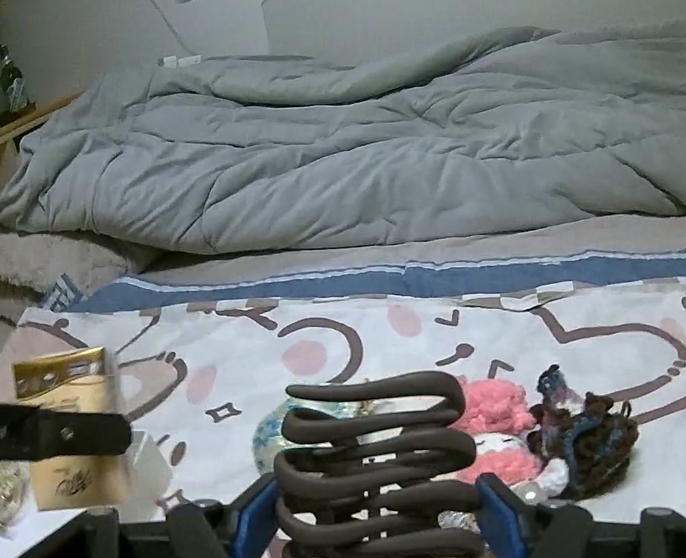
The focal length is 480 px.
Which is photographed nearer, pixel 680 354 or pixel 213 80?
pixel 680 354

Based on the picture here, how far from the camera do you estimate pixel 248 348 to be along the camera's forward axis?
0.480m

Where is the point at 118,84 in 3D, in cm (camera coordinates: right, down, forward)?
(-48.9, -44.0, 92.2)

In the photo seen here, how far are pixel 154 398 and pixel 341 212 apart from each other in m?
0.360

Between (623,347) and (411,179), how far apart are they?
1.244ft

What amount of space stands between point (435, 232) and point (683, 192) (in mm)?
377

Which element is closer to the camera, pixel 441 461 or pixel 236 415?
pixel 441 461

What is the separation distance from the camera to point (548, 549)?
6.6cm

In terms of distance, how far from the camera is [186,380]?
462 millimetres

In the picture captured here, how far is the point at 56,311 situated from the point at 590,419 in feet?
2.331

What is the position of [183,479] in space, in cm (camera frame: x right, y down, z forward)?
(-13.3, 15.7, 35.3)

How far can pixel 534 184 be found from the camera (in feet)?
2.058

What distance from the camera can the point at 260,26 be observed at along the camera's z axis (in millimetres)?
1079

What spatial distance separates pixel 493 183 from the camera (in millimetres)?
639

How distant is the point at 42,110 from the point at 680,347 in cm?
137.7

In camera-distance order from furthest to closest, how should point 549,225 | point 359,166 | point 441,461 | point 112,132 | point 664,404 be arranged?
point 112,132, point 359,166, point 549,225, point 664,404, point 441,461

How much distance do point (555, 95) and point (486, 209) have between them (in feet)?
0.930

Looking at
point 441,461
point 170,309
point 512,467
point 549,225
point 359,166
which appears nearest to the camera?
point 441,461

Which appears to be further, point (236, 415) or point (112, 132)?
point (112, 132)

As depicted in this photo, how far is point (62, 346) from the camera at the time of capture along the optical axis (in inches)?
21.98

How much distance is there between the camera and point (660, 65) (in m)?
0.726

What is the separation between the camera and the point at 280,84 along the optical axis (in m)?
0.919

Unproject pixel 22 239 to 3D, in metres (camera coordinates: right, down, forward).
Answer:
(-0.543, -0.090, 0.694)
